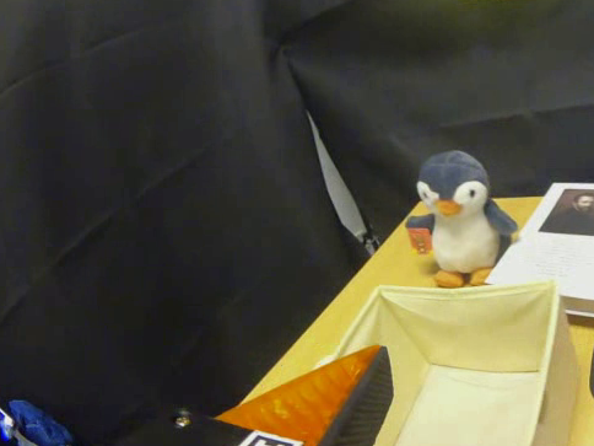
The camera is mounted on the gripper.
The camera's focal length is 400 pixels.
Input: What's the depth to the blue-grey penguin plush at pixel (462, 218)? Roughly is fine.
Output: 52 centimeters.
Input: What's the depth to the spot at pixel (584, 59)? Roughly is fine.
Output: 54 centimeters.
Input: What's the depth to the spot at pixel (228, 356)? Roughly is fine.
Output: 100 centimeters.
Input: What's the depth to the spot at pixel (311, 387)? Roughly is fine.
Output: 12 centimeters.
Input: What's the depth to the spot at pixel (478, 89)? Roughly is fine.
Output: 74 centimeters.
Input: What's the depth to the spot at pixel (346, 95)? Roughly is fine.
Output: 102 centimeters.
